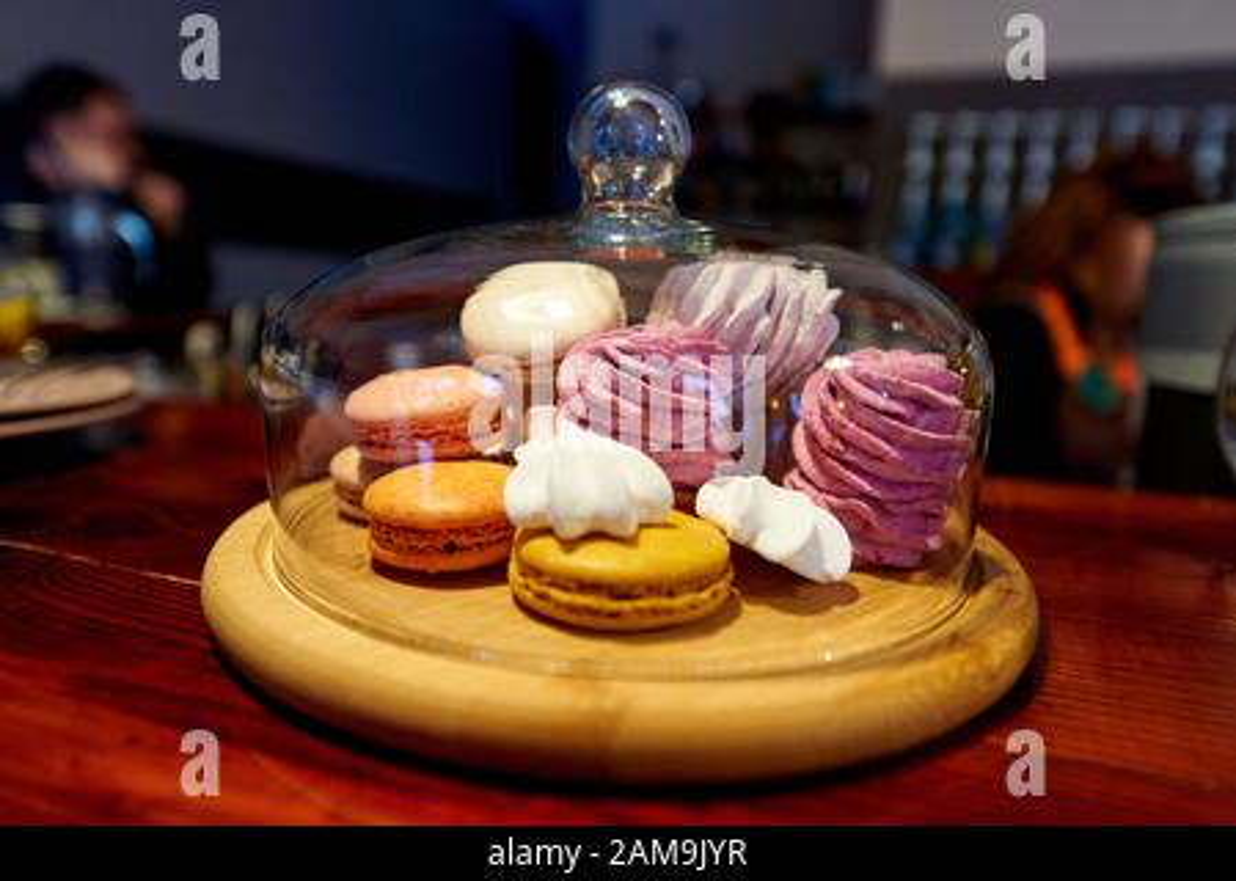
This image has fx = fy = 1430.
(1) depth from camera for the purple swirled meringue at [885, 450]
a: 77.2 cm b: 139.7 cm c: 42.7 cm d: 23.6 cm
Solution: c: 42.7 cm
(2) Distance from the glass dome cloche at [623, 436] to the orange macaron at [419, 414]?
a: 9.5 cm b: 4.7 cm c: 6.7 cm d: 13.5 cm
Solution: c: 6.7 cm
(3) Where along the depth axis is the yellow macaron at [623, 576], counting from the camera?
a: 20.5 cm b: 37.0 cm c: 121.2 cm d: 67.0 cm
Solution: b: 37.0 cm
